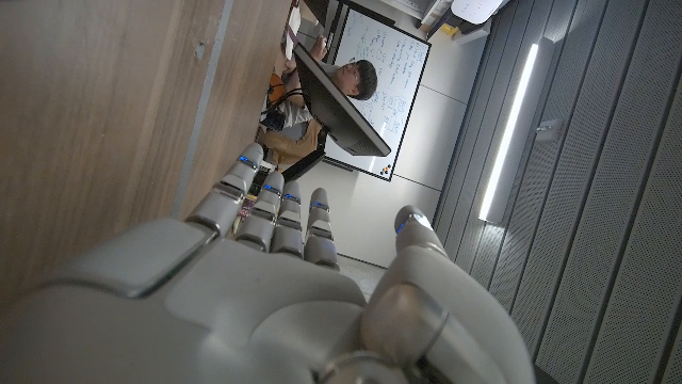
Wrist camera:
Q: How far off is the surface at (442, 115) from whoever took this picture?
Options: 4.5 m | 2.4 m
A: 2.4 m
Q: How far off is the surface at (350, 38) from whoever took this picture?
Options: 1.1 m | 2.0 m
A: 2.0 m
Q: How far off is the surface at (596, 160) from whoever took this picture?
Options: 1.8 m | 1.2 m
A: 1.2 m
Q: How far off is the surface at (366, 88) from whoever took this picture?
Options: 1.0 m | 1.6 m | 4.2 m | 2.6 m
A: 1.6 m
Q: How far off is the surface at (531, 185) from whoever took this picture?
Options: 3.3 m | 0.7 m | 1.5 m | 0.3 m
A: 1.5 m
Q: How far off is the surface at (607, 291) from whoever took this picture?
Options: 1.1 m | 0.5 m
A: 1.1 m
